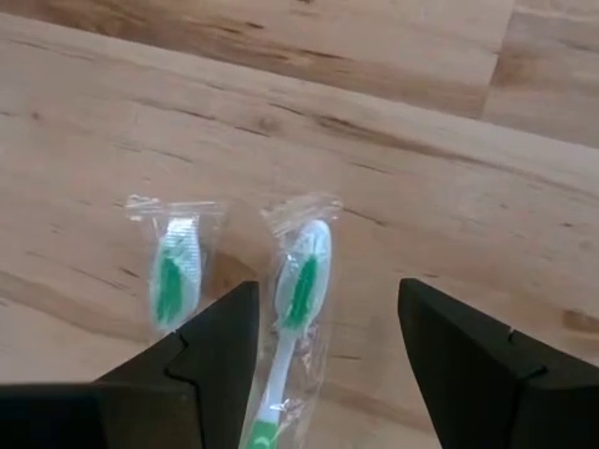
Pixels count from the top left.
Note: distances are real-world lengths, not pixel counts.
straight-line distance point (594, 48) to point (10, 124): 18 cm
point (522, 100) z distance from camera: 11 cm
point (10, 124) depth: 14 cm
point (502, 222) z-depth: 11 cm
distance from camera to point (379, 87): 11 cm
